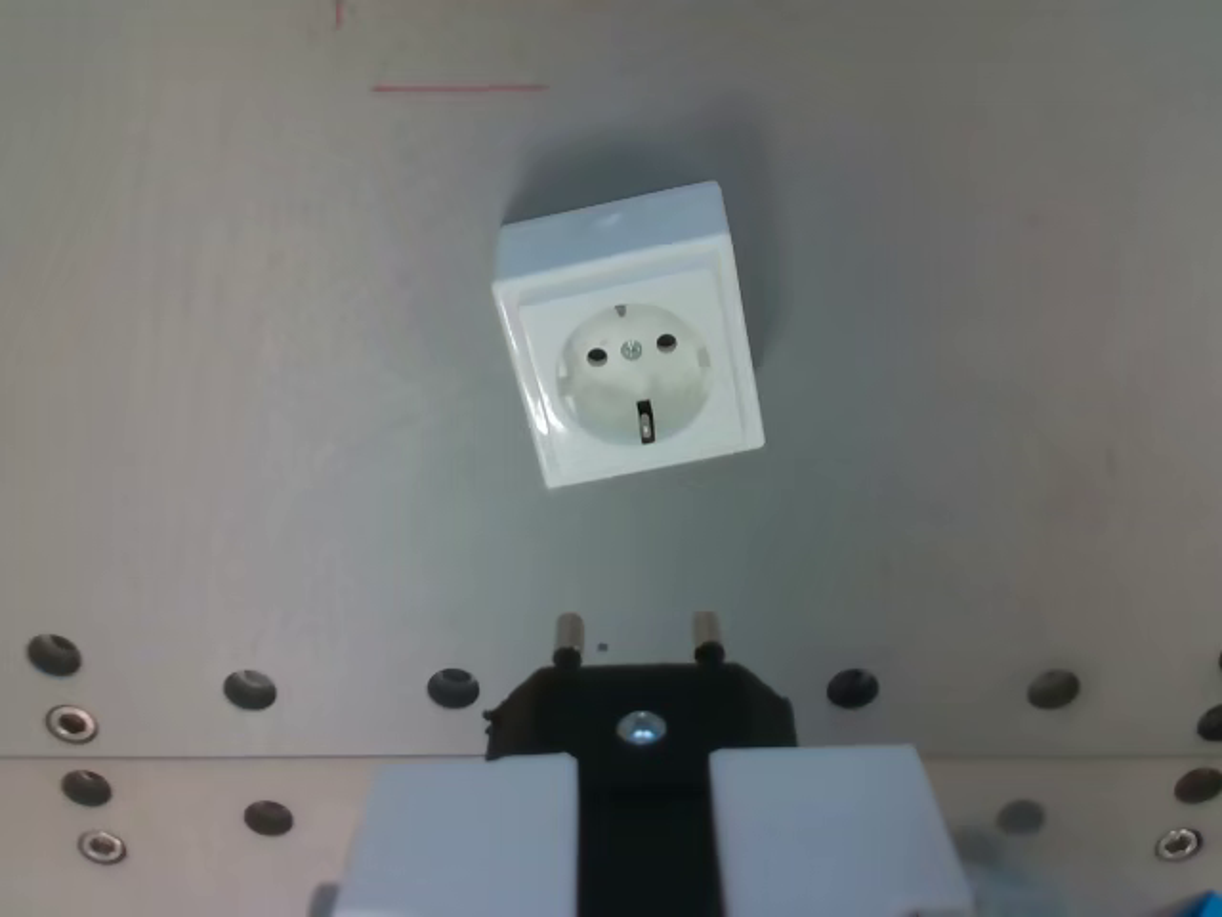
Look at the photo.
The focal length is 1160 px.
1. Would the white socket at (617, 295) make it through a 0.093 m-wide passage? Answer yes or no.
Yes.
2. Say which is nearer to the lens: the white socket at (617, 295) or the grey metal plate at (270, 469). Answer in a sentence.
Looking at the white socket at (617, 295) and the grey metal plate at (270, 469), what sits nearer the lens is the white socket.
